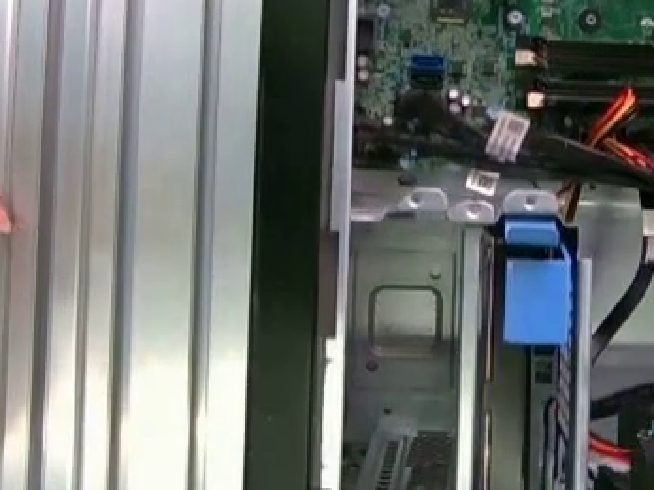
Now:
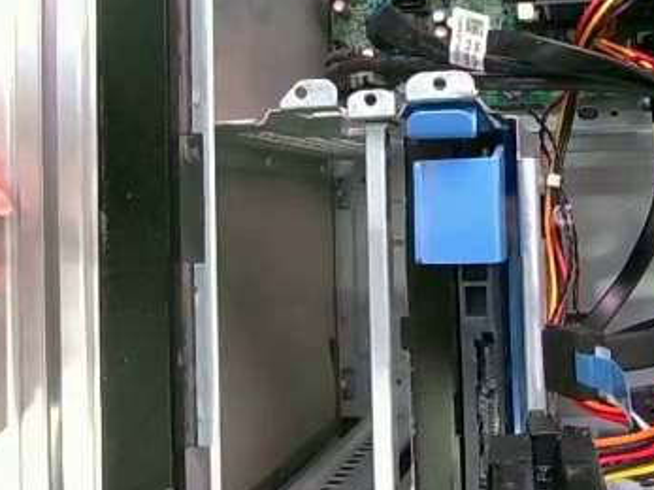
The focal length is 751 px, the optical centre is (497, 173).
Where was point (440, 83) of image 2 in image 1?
[530, 201]
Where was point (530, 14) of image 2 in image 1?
[537, 102]
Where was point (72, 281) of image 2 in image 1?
[66, 308]
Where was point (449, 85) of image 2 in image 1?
[537, 203]
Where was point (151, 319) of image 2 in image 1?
[294, 386]
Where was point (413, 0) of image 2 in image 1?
[430, 76]
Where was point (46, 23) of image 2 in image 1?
[52, 53]
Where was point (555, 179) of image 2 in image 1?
hidden
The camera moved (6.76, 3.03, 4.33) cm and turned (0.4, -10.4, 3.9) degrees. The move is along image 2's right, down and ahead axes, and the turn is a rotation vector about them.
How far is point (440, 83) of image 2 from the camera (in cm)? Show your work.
Same point in image 1: (530, 201)
Lens distortion: small
Corrected for the turn = (530, 201) rotated by (-0.4, 10.4, -3.9) degrees = (671, 200)
Shift in x = 671 - 440 = 231 px
Pixels from centre = 671 - 497 = 174 px
Depth = (focal length * move right - pixels from centre * move ahead) / shift = (751 * 6.76 - 174 * 4.33) / 231 = (5076.76 - 753.42) / 231 = 4323.34 / 231 = 18.7 cm
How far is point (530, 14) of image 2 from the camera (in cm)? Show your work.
Same point in image 1: (537, 102)
Lens distortion: small
Corrected for the turn = (537, 102) rotated by (-0.4, 10.4, -3.9) degrees = (671, 98)
Shift in x = 671 - 530 = 141 px
Pixels from centre = 671 - 497 = 174 px
Depth = (focal length * move right - pixels from centre * move ahead) / shift = (751 * 6.76 - 174 * 4.33) / 141 = (5076.76 - 753.42) / 141 = 4323.34 / 141 = 30.7 cm
